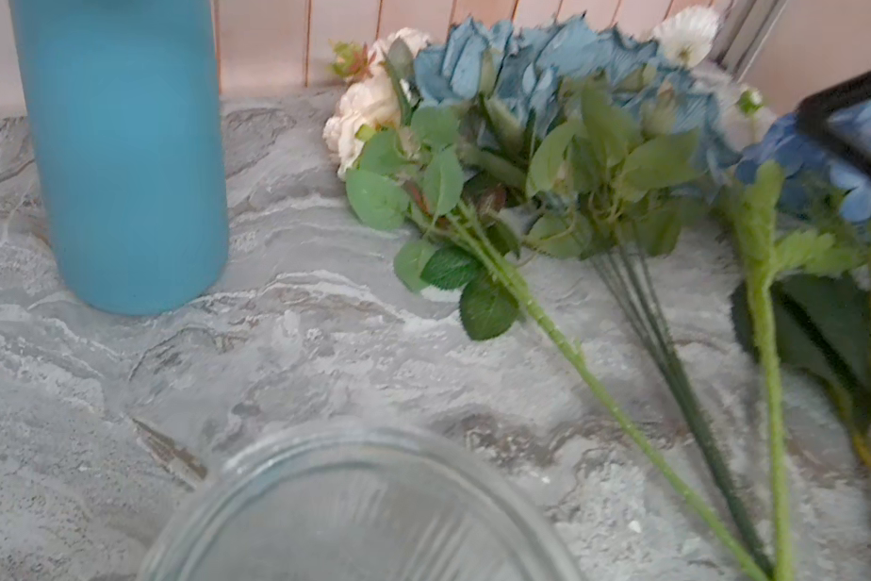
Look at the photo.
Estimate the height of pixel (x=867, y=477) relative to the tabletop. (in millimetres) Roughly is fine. 0
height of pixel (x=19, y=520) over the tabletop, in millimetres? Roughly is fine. 0
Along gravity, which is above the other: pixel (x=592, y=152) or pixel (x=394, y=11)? pixel (x=592, y=152)
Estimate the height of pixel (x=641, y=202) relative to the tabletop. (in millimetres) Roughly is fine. 33
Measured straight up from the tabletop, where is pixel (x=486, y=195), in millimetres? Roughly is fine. 31
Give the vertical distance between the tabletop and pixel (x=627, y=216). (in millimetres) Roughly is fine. 29
